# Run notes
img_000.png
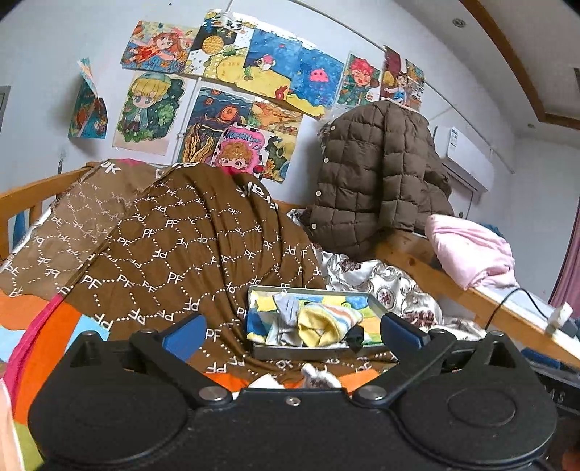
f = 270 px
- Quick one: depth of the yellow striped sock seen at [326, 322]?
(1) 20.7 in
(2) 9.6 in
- 1
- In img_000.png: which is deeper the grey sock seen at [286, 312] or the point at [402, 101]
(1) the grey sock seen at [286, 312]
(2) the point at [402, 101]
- 2
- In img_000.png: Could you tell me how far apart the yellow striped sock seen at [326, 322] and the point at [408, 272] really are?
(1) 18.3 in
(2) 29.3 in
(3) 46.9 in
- 1
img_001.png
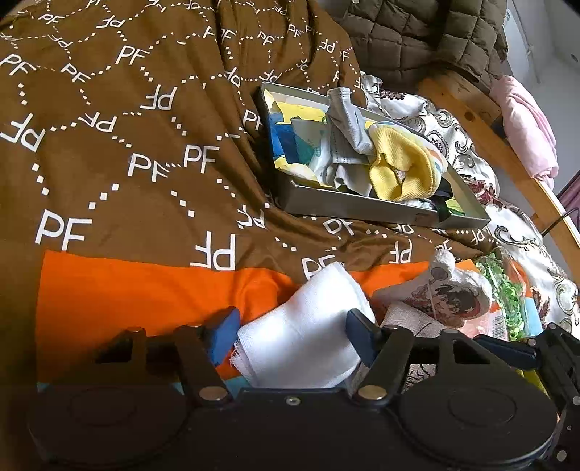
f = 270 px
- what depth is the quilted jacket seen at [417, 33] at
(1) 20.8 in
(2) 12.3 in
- 1
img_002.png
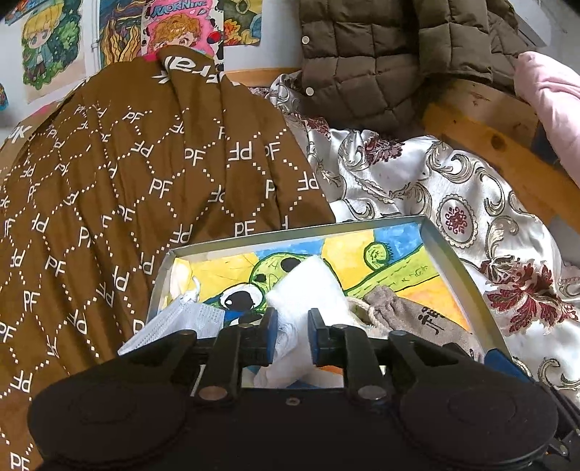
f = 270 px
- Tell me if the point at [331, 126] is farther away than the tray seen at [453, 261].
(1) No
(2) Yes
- 2
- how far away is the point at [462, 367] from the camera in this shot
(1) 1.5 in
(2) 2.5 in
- 2
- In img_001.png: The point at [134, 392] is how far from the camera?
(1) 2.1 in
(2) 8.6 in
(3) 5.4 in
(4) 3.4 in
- 1
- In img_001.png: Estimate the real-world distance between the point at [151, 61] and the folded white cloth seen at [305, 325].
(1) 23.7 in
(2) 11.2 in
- 2
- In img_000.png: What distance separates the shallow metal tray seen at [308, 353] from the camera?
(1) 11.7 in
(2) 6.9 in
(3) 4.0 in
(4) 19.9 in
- 4
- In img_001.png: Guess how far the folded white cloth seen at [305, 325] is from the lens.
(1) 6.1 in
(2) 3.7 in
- 1
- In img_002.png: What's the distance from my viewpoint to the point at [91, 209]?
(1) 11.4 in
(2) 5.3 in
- 1
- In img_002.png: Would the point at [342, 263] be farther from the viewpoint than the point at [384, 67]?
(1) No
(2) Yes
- 1
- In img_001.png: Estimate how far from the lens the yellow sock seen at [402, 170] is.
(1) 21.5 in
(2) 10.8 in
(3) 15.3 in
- 2
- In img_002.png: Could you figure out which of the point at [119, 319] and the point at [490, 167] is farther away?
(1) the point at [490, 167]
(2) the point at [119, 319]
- 1
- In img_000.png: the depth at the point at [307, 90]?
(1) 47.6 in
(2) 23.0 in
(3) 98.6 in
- 1
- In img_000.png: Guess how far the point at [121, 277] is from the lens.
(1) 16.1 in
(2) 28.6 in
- 1
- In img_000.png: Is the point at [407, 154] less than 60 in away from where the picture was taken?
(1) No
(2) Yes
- 2
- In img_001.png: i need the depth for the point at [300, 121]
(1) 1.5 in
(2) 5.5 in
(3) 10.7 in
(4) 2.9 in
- 3
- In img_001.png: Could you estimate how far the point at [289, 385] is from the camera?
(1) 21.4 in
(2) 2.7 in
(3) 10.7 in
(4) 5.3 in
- 4
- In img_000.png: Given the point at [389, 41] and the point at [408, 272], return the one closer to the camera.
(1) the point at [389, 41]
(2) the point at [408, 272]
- 2
